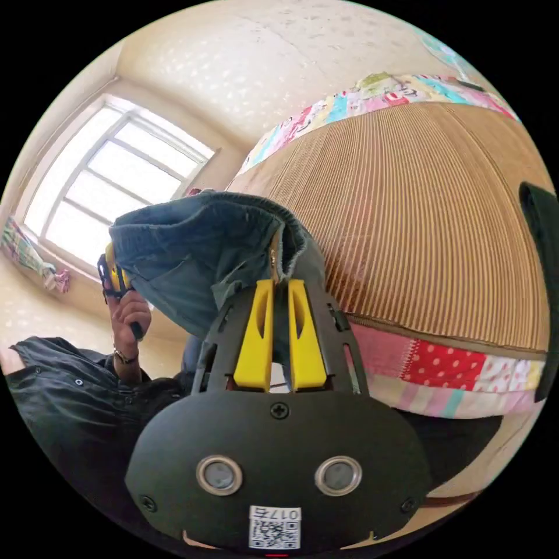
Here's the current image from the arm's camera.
- Measure the straight-line distance from the spot at column 412, row 270 to the spot at column 346, row 303. Use cm. Don't use digits.
- fourteen centimetres
- Tell me how far into the scene the spot at column 188, row 179 sits, measured from the camera. Use cm. Don't use digits.
- one hundred seventy-two centimetres
- How far does the camera sit from the spot at column 158, row 184, in cm? Don't use digits.
- one hundred fifty-three centimetres
- need distance the spot at column 188, row 179 to the spot at column 243, row 146
Use cm. Don't use digits.
- eighty-nine centimetres
